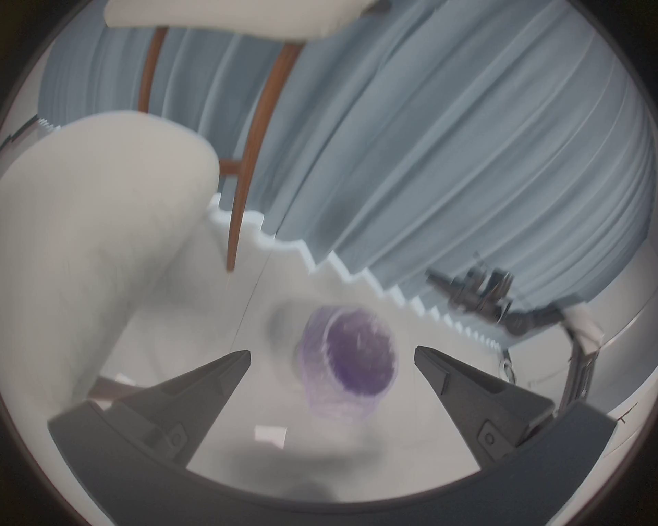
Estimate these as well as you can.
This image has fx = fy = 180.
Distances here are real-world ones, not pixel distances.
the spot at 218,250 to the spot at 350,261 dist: 53.4cm.
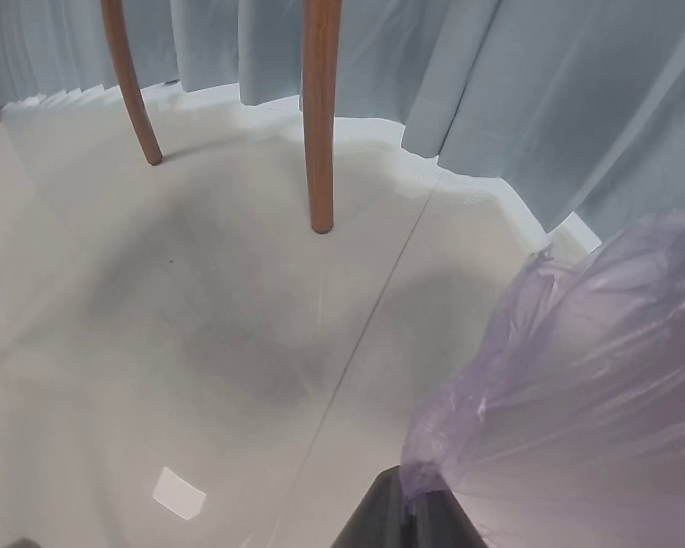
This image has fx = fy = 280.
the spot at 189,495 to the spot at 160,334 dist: 15.6cm.
